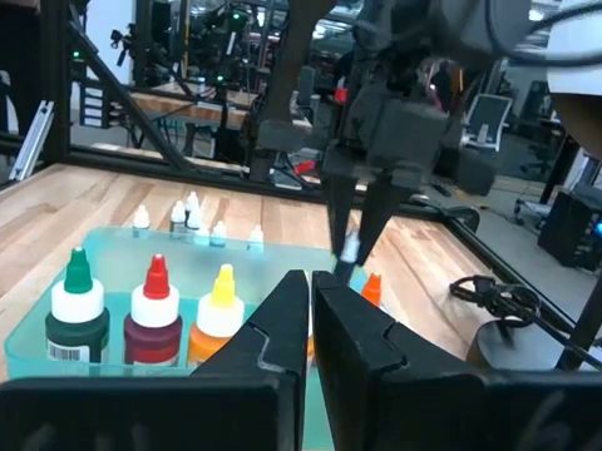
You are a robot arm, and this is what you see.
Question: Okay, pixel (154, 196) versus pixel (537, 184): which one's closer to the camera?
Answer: pixel (154, 196)

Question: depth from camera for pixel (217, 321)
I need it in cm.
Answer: 23.0

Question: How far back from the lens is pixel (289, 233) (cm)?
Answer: 62.7

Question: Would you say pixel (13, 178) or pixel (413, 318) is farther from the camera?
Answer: pixel (13, 178)

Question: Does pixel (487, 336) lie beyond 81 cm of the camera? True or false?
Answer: False.

